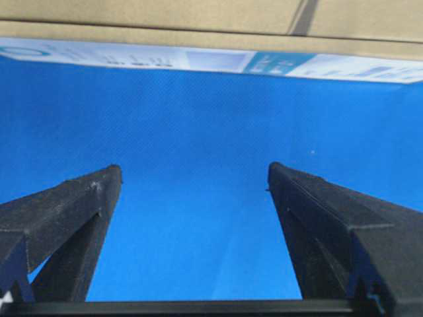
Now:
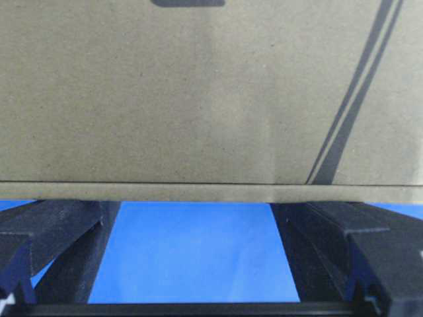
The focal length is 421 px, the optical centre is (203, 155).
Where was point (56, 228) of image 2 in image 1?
on the gripper
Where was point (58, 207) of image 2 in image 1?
on the gripper
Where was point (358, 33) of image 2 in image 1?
out of view
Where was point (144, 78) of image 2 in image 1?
out of view
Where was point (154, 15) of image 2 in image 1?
out of view
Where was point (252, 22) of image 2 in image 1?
out of view
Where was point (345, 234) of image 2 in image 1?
on the gripper
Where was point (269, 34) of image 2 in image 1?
out of view
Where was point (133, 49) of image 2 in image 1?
out of view
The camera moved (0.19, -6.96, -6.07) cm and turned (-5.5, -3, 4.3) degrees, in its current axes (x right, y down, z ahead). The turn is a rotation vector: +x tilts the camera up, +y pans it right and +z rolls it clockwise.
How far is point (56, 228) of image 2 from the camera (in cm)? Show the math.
In image 1: it moves with the camera, so can't triangulate
Estimated depth ≈ 9.8 cm
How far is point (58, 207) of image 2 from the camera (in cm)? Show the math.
In image 1: it moves with the camera, so can't triangulate
Estimated depth ≈ 10.5 cm
